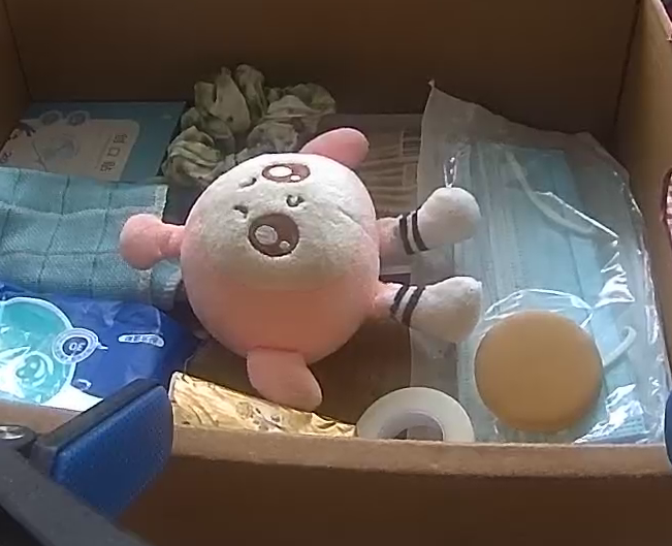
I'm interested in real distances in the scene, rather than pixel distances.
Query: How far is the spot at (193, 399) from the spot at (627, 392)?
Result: 16.4 centimetres
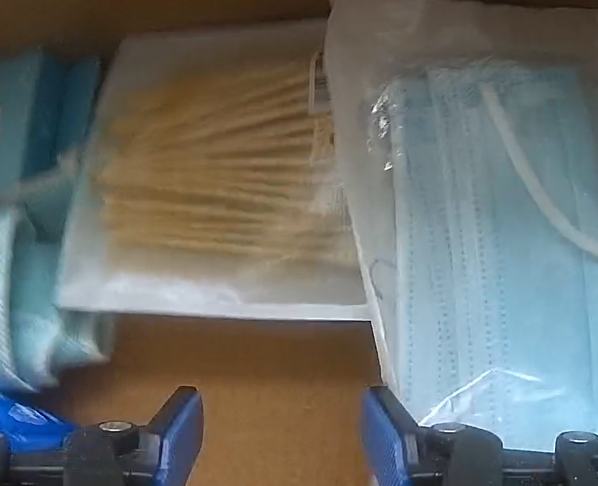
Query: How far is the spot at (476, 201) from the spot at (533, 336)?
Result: 4.0 centimetres
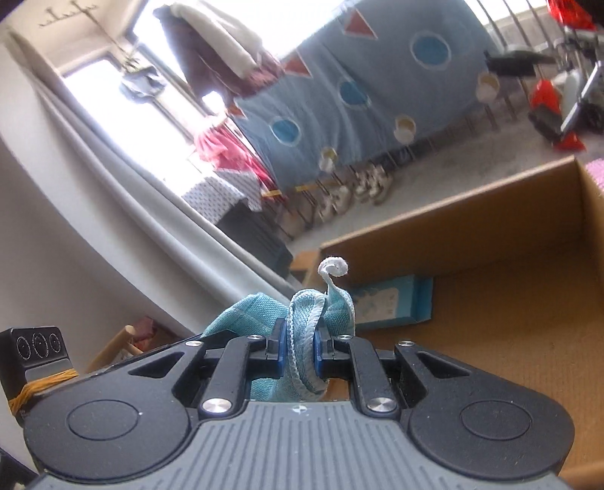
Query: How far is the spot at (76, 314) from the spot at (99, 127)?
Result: 97.2 centimetres
